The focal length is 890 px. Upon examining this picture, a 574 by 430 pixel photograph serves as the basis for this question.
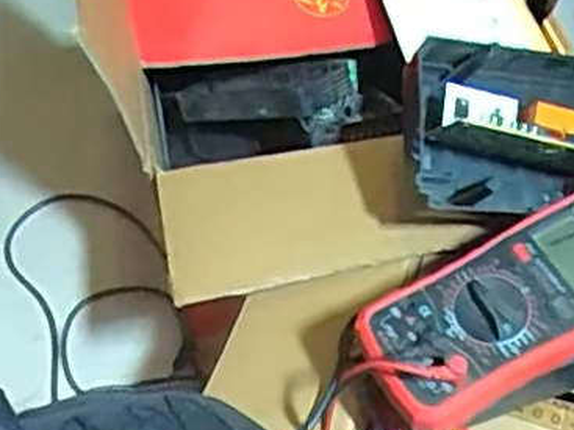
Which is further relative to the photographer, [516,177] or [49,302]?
[49,302]

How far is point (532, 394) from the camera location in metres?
0.597

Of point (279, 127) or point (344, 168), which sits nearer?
point (344, 168)

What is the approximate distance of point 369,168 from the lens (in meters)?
0.715

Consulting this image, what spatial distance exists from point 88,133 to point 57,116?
59 millimetres

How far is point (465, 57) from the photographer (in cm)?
62.7

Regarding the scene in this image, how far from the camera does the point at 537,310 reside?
0.525m

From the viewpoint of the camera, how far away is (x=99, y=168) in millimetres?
1218

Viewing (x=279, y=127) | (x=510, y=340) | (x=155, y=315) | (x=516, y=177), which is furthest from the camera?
(x=155, y=315)

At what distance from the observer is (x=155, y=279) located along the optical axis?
964mm

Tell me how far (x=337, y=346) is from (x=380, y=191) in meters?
0.133

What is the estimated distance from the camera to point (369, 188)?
705mm

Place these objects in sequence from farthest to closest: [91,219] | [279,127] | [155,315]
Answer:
[91,219]
[155,315]
[279,127]

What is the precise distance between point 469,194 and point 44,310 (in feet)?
1.800

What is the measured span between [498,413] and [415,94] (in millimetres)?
228

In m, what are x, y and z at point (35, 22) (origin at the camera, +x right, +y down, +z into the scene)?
(-0.325, -0.253, 1.247)

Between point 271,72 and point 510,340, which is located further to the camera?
point 271,72

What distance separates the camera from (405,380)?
514 mm

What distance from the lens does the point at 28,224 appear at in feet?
3.428

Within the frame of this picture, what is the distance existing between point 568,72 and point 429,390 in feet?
0.920

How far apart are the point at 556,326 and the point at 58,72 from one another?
89.0 centimetres

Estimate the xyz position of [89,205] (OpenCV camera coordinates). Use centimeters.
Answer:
(-21.5, -1.0, 104.2)

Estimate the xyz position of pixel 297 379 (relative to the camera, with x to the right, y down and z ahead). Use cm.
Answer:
(0.8, 11.2, 61.3)
